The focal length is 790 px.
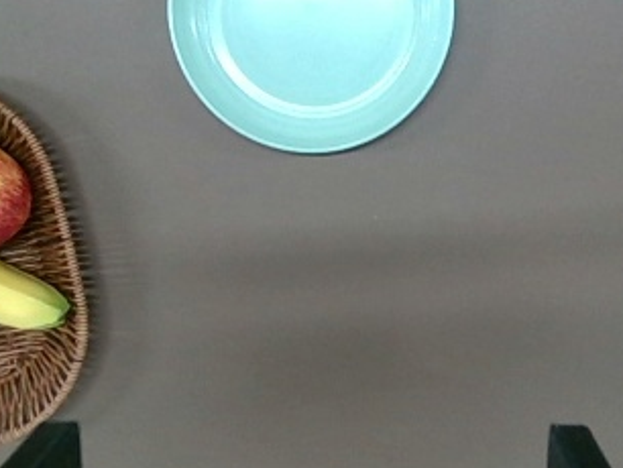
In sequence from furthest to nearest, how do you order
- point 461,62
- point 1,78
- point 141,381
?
point 141,381 > point 1,78 > point 461,62

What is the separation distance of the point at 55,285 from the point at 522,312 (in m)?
0.342

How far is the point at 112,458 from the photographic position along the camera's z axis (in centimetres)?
64.1

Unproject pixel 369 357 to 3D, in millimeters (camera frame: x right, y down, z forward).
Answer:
(44, 91, 602)

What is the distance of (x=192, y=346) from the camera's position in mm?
615

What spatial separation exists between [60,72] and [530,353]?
403mm

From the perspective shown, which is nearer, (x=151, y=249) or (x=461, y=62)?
(x=461, y=62)

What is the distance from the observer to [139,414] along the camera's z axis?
63.1 cm

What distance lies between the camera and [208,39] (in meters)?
0.549

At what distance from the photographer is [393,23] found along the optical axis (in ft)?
1.789

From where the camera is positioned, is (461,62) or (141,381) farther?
(141,381)

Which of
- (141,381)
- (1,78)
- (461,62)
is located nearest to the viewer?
(461,62)

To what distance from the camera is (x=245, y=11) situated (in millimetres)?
554

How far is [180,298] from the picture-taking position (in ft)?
1.993

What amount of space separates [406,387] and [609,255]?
0.180 meters

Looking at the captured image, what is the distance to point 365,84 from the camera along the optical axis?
55.7cm

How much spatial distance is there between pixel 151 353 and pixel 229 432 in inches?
3.33

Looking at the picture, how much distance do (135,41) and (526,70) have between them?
0.283m

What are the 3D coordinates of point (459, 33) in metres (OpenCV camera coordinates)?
(0.105, -0.143, 0.545)

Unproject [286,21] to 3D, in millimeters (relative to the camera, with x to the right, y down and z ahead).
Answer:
(-18, -152, 553)

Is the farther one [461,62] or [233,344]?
[233,344]

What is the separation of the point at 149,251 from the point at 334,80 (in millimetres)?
188

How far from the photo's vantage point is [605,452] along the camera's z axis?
59.8 cm
